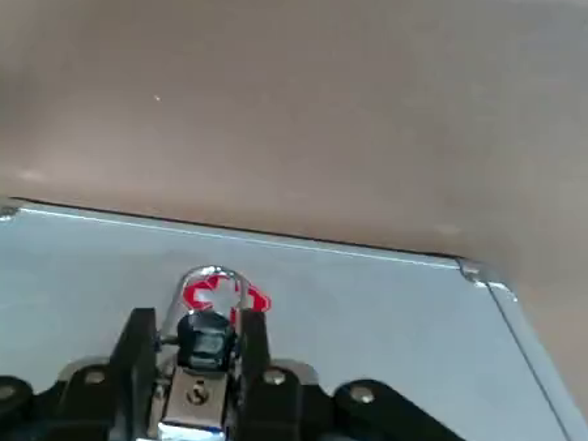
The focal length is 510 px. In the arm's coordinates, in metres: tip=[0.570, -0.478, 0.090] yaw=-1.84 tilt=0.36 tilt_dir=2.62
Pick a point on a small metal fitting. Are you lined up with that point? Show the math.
Small metal fitting: pixel (199, 399)
Spot straight below the gripper: (200, 337)
Gap right in the picture ~ 0.004 m
Gap up in the picture ~ 0.000 m
Picture right, in the arm's axes = (cos(yaw), sin(yaw)) = (cos(-1.84), sin(-1.84)) = (-0.266, -0.964)
Picture up, in the arm's axes = (-sin(yaw), cos(yaw)) = (0.964, -0.266)
Move = gap right * picture right + gap up * picture up = 0.004 * (-0.266, -0.964) + 0.000 * (0.964, -0.266) = (-0.001, -0.004) m
Goal = tip + move = (0.570, -0.478) + (-0.001, -0.004) = (0.569, -0.482) m
Distance to move = sqrt((-0.001)**2 + (-0.004)**2) = 0.004 m
Lined up (within 0.02 m)? 0.004 < 0.02, so yes
